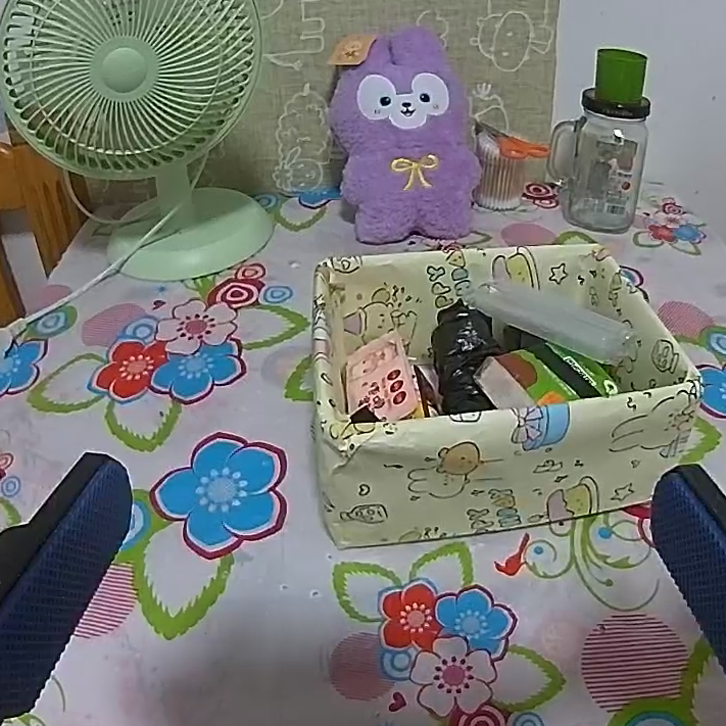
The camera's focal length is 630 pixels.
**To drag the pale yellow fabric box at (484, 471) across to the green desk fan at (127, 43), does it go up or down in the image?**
Up

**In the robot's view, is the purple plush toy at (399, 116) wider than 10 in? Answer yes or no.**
No

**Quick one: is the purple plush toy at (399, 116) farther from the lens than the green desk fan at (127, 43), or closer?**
Farther

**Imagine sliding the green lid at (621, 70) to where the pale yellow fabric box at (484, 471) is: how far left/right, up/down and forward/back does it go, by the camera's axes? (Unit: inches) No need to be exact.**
Left 7 in, down 12 in, back 11 in

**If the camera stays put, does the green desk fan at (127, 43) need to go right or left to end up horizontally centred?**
Right

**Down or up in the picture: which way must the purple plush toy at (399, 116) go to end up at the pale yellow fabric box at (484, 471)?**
Down

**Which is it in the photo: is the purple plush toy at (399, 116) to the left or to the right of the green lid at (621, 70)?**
Left

